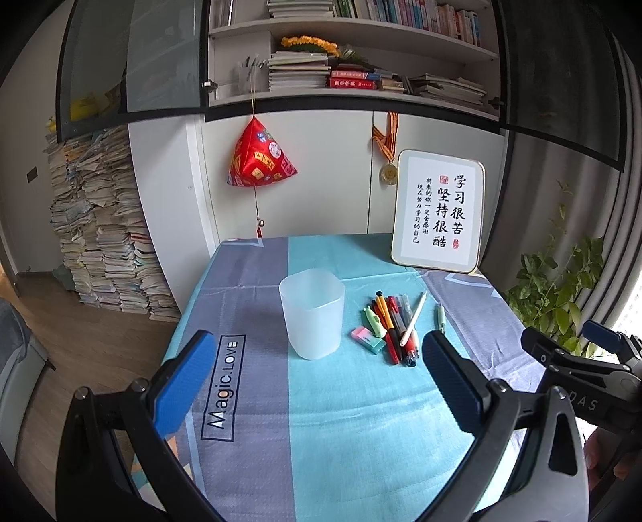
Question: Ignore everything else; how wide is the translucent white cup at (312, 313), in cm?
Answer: Roughly 6.9 cm

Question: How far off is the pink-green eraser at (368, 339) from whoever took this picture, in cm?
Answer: Roughly 31.5 cm

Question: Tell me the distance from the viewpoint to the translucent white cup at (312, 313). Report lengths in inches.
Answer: Roughly 10.0 in

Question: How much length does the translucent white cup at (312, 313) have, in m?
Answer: Roughly 0.115 m

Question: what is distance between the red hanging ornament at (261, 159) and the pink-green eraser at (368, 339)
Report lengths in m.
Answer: Roughly 0.481 m

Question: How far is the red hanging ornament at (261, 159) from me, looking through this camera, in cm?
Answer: Roughly 55.6 cm

